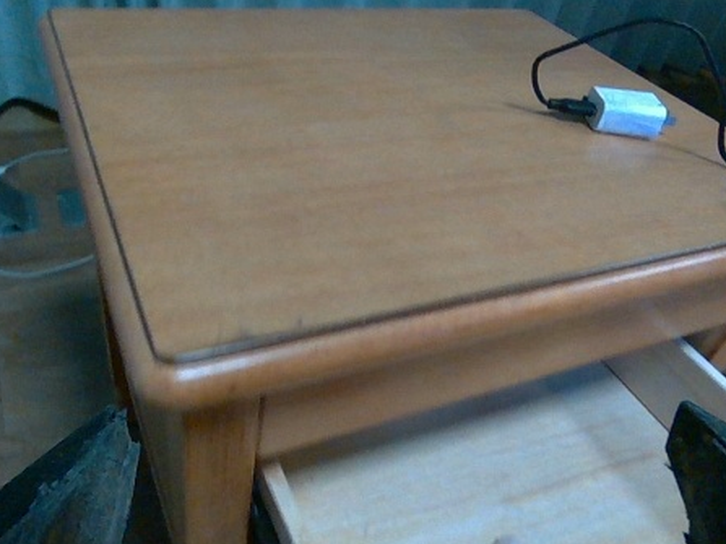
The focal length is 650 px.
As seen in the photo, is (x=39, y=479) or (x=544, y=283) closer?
(x=39, y=479)

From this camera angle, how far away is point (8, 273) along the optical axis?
101.6cm

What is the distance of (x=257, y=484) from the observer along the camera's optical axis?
1.241ft

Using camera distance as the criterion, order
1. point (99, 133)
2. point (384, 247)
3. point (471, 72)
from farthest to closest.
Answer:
point (471, 72) > point (99, 133) > point (384, 247)

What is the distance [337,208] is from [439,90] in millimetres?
215

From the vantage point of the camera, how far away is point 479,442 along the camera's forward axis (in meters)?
0.501

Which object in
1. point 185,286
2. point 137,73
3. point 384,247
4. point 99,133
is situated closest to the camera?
point 185,286

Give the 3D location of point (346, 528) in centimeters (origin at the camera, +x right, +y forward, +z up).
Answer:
(-1.1, 42.4, -17.1)

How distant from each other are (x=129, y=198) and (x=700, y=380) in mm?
435

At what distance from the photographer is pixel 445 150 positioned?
1.452 feet

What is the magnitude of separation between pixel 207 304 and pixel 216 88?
24.1 cm

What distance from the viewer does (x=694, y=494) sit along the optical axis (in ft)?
0.313

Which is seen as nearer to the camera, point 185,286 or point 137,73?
point 185,286

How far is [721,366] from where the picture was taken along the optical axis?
52.9 centimetres

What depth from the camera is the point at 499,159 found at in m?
0.443

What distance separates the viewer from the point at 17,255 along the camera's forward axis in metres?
1.055

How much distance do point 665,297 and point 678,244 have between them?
43 mm

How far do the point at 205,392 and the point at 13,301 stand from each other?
858 millimetres

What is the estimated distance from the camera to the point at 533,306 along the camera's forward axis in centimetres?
32.5

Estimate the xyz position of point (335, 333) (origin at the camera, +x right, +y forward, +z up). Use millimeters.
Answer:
(-12, 288, -28)

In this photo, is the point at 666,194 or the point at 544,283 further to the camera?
the point at 666,194

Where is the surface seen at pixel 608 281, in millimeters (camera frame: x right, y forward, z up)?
(129, 349, -5)

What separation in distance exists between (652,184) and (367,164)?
0.641 feet
